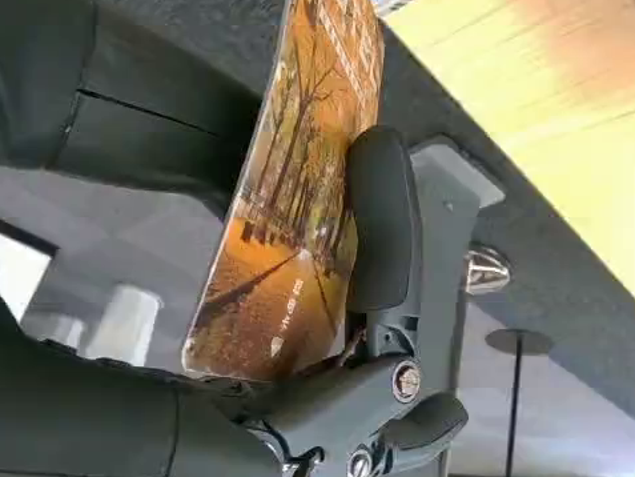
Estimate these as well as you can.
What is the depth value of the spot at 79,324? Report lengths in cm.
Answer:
The camera is separated from the spot at 79,324 by 358.1 cm.
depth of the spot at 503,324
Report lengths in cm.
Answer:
From where the picture was taken, the spot at 503,324 is about 229.8 cm away.
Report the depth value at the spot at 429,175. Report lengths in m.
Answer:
From where the picture was taken, the spot at 429,175 is about 1.468 m away.
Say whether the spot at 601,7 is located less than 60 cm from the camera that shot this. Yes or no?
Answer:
Yes.
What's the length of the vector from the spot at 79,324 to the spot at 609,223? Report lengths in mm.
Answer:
The distance from the spot at 79,324 to the spot at 609,223 is 3672 mm.
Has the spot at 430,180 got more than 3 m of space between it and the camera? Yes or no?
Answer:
No.
